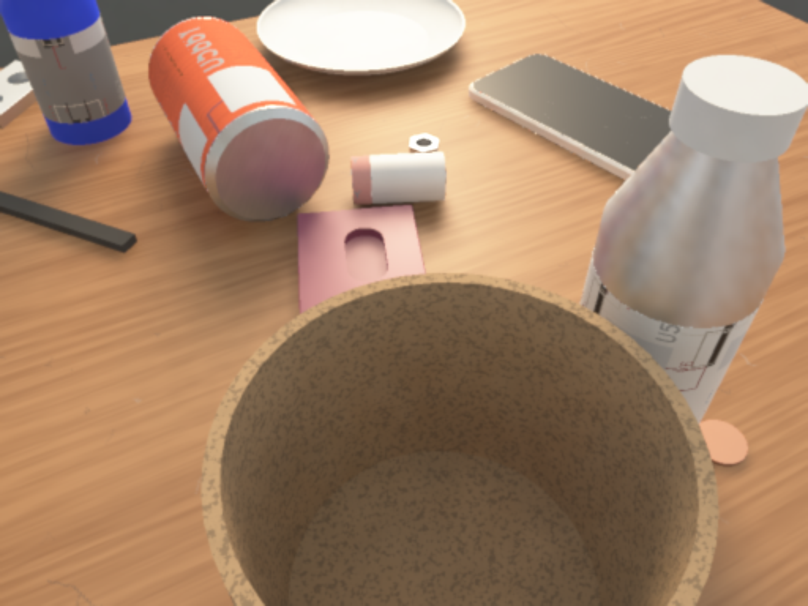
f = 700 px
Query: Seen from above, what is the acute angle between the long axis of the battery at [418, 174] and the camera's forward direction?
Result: 86 degrees.
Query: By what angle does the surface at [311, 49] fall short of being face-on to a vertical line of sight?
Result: 1 degree.
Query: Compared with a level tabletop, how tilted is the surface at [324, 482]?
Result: 80 degrees.
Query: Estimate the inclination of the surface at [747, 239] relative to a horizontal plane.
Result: 67 degrees.
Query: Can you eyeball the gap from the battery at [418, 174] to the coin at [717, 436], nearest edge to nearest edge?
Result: 172 millimetres.
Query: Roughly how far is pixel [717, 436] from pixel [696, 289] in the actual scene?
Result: 115 millimetres.
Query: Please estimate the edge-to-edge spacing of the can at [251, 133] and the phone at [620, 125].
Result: 127 millimetres.
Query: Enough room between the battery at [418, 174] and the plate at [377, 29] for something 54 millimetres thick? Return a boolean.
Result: True
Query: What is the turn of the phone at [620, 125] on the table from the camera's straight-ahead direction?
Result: 42 degrees.
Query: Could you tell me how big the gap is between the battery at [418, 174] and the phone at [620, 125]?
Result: 79 millimetres.
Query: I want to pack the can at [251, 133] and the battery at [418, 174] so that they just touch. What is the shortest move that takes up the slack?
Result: 12 millimetres.
